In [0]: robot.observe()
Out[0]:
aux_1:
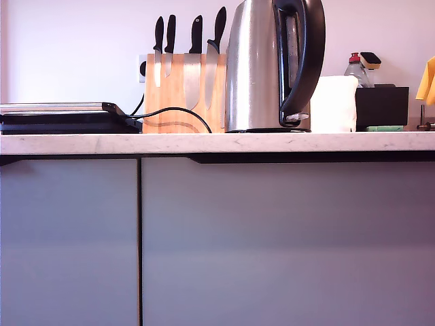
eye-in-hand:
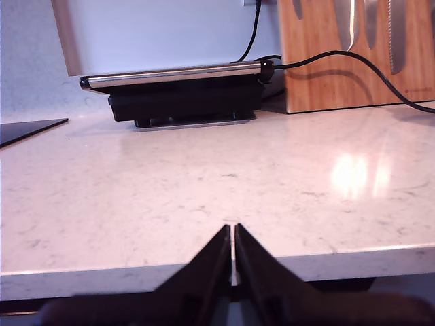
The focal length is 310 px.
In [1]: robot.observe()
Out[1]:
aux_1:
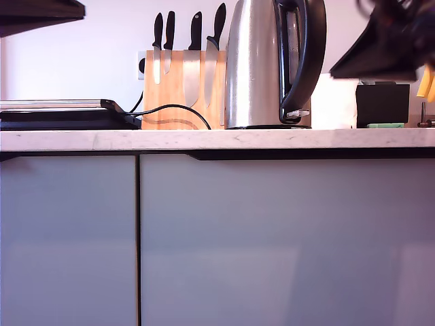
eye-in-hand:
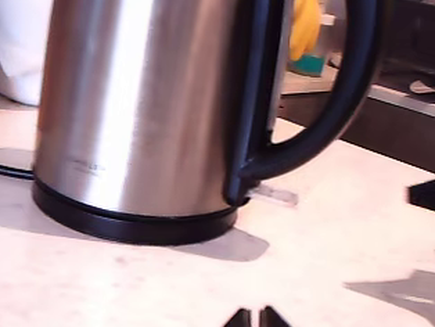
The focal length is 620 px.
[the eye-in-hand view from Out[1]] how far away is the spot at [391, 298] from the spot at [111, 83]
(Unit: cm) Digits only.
22
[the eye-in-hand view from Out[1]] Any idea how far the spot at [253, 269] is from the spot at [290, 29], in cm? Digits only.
16
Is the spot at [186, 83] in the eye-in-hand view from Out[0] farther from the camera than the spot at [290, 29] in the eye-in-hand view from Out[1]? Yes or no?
Yes.
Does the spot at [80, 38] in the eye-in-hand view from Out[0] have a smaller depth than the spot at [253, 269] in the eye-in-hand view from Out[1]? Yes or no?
No.
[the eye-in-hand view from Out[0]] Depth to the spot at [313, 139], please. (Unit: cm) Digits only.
40
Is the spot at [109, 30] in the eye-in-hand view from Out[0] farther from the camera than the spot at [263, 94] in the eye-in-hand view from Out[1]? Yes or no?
Yes.
